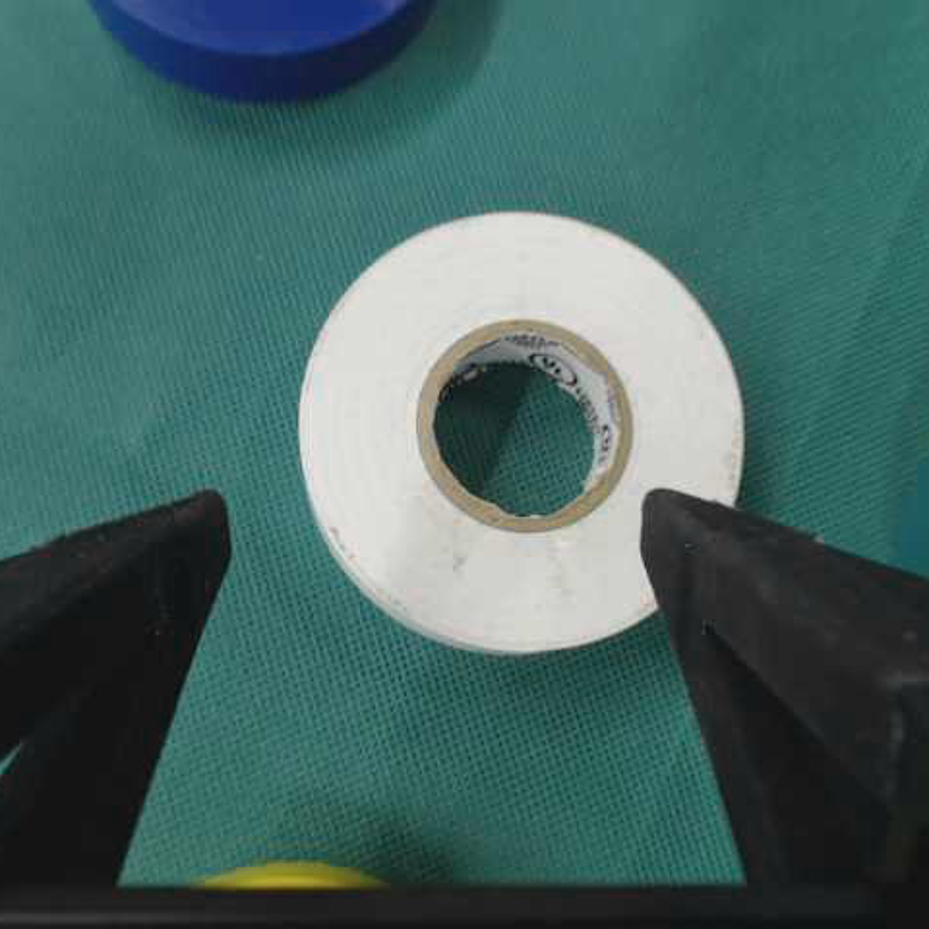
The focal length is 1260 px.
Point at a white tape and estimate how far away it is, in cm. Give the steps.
Pixel: (554, 295)
Edges: (384, 610), (644, 252)
Apparent size = √((644 - 384)² + (610 - 252)²) = 442 px
Physical size ≈ 7.6 cm
Distance = focal length × physical size / apparent size = 1260 × 7.6 / 442 = 21.7 cm
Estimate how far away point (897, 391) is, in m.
0.236
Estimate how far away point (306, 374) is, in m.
0.210
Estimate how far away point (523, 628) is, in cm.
20.4
